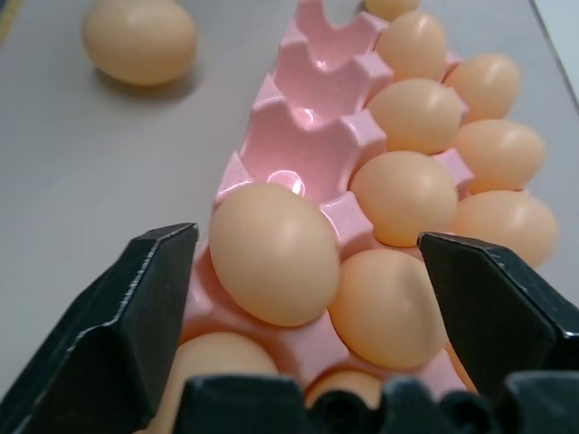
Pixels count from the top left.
(1) The egg less wide than 3.8 inches? Reply YES or NO.
Solution: YES
